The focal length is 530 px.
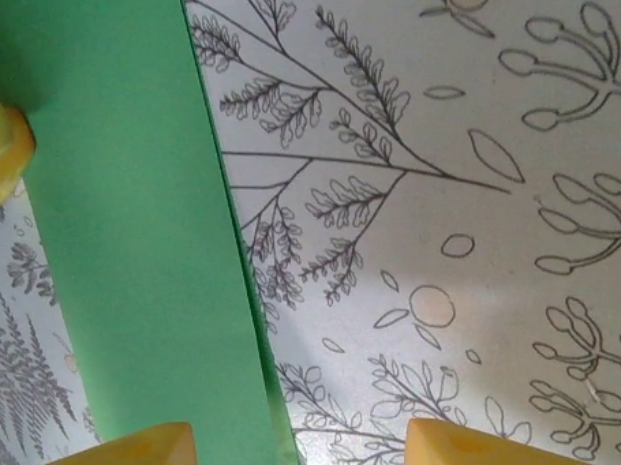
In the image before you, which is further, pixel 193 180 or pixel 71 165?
pixel 71 165

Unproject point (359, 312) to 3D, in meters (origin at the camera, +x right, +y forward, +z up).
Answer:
(0.010, 0.112, -0.017)

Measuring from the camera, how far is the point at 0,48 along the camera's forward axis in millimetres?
162

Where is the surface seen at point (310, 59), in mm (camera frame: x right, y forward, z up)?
(0, 100, 32)

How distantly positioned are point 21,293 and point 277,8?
0.171m

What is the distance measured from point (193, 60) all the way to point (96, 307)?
3.91 inches

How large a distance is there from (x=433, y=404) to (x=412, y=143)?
0.174 feet

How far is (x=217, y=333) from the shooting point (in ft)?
0.469

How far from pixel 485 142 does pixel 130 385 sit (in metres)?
0.147

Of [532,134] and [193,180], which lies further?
[193,180]

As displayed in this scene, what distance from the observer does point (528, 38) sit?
0.078 m

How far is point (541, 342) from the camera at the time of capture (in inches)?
3.58

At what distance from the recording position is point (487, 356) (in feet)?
0.321

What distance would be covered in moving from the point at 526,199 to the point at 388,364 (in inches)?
1.81

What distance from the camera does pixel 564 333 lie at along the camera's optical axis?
0.088 metres

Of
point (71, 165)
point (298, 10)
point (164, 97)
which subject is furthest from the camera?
point (71, 165)

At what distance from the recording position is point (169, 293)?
0.150 metres

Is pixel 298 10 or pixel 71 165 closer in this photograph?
pixel 298 10

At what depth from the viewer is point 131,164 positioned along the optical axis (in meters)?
0.142

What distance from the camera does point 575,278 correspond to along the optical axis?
0.278 ft

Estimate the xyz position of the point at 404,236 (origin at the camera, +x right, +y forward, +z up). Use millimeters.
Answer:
(18, 100, -1)

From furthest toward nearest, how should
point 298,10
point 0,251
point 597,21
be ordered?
point 0,251 > point 298,10 > point 597,21
